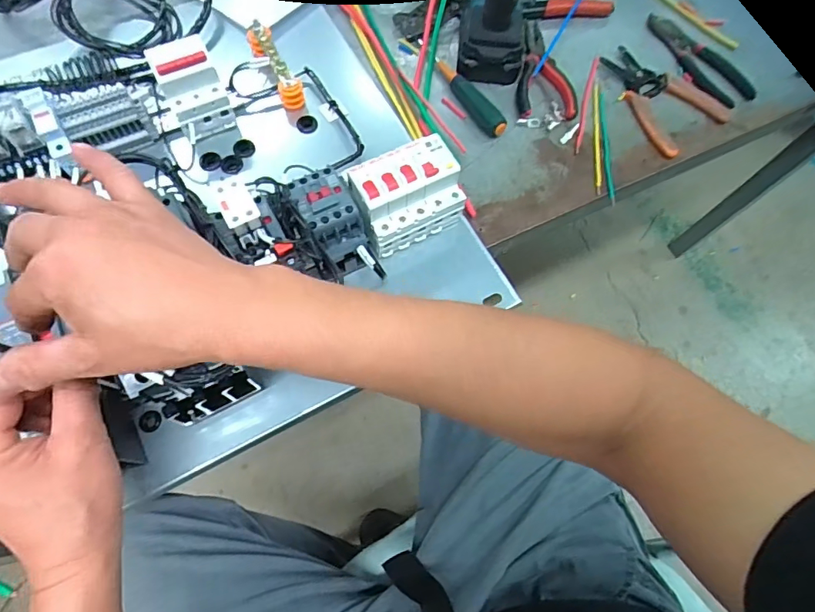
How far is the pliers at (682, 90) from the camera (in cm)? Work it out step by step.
Edges: (602, 57), (673, 159)
Actual span parallel to the image plane: about 14.5 cm
Span in the image = sqrt((673 - 602)^2 + (159 - 57)^2) = 124 px
Focal length: about 490 px
Depth = focal length * actual span / span in the image = 490 * 14.5 / 124 = 57.3 cm
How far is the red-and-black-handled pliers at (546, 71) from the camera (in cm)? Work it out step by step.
Edges: (531, 21), (527, 119)
Actual span parallel to the image plane: about 11.4 cm
Span in the image = sqrt((531 - 527)^2 + (119 - 21)^2) = 98 px
Depth = focal length * actual span / span in the image = 490 * 11.4 / 98 = 57.0 cm
